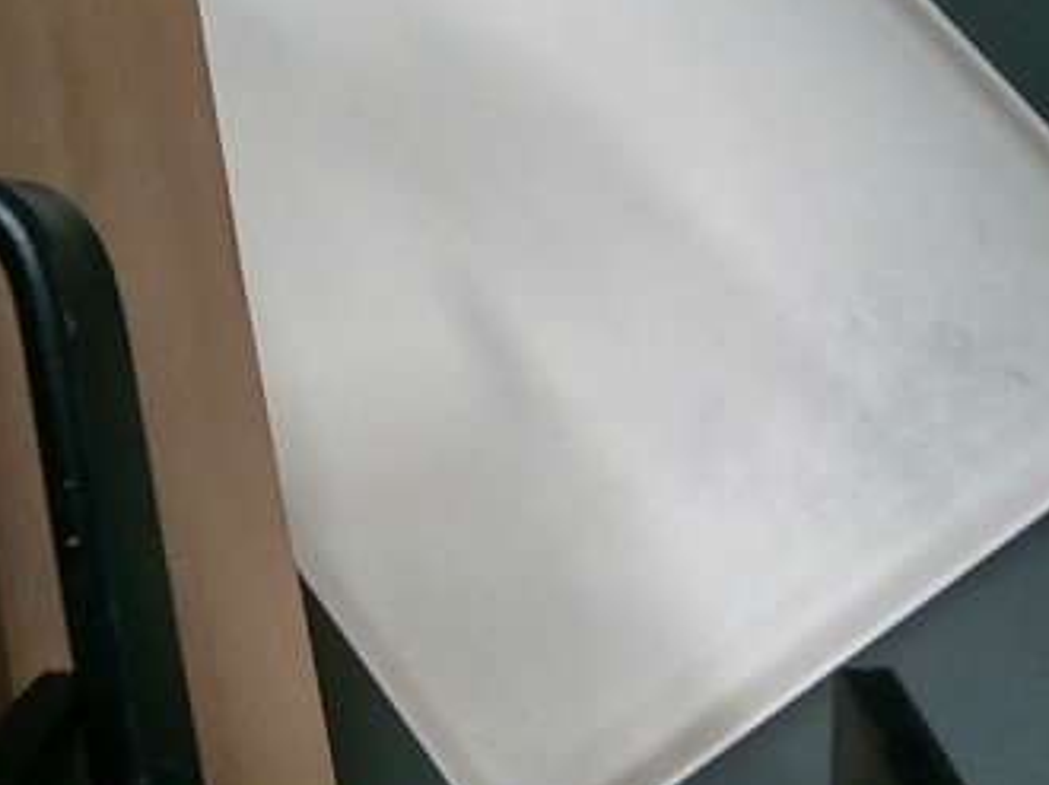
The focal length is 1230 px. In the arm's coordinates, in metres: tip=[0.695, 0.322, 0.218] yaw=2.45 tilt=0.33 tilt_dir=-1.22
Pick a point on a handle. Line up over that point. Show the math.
Handle: at (93, 494)
Going straight down, the gripper lands at: (722, 465)
Offset right in the picture ≈ -0.029 m
Offset up in the picture ≈ 0.029 m, after correcting for the viewing angle (in raw pixels, the point is below the landing spot)
Picture right, in the arm's axes = (cos(yaw), sin(yaw)) = (cos(2.45), sin(2.45)) = (-0.770, 0.638)
Picture up, in the arm's axes = (-sin(yaw), cos(yaw)) = (-0.638, -0.770)
Move = offset right × picture right + offset up × picture up = -0.029 × (-0.770, 0.638) + 0.029 × (-0.638, -0.770) = (0.004, -0.041) m
Target = tip + move = (0.695, 0.322) + (0.004, -0.041) = (0.699, 0.281) m
Distance to move = √(0.004² + (-0.041)²) = 0.041 m
Already lined up (within 0.02 m)? 0.041 ≥ 0.02, so no
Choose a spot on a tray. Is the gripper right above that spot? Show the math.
Tray: at (618, 208)
Going straight down, the gripper lands at: (722, 465)
Offset right in the picture ≈ -0.031 m
Offset up in the picture ≈ 0.081 m
Picture right, in the arm's axes = (cos(yaw), sin(yaw)) = (cos(2.45), sin(2.45)) = (-0.770, 0.638)
Picture up, in the arm's axes = (-sin(yaw), cos(yaw)) = (-0.638, -0.770)
Move = offset right × picture right + offset up × picture up = -0.031 × (-0.770, 0.638) + 0.081 × (-0.638, -0.770) = (-0.028, -0.082) m
Target = tip + move = (0.695, 0.322) + (-0.028, -0.082) = (0.667, 0.240) m
Distance to move = √((-0.028)² + (-0.082)²) = 0.087 m
Lined up (within 0.02 m)? 0.087 ≥ 0.02, so no
